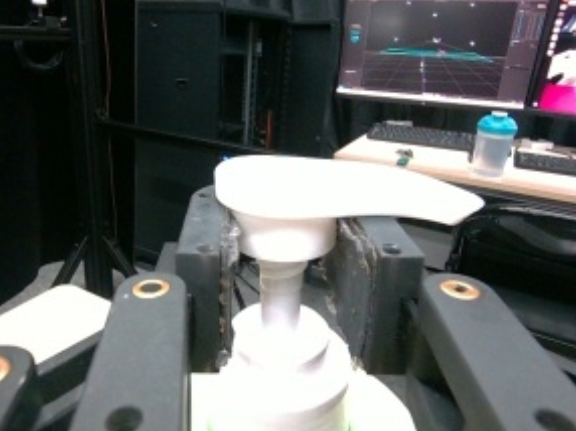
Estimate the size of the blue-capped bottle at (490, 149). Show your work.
Actual size ≈ 15.7 cm
Edge pixels: (485, 173), (500, 113)
Size in pixels = √((500 - 485)² + (173 - 113)²) = 62 px
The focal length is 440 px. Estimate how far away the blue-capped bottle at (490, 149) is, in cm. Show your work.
Depth = focal length × actual size / size in pixels = 440 × 15.7 / 62 = 111.4 cm
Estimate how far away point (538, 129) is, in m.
1.531
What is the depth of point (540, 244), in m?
1.057
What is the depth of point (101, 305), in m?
0.719
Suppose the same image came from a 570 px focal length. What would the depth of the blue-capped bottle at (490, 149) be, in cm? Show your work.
Depth = focal length × actual size / size in pixels = 570 × 15.7 / 62 = 144.3 cm
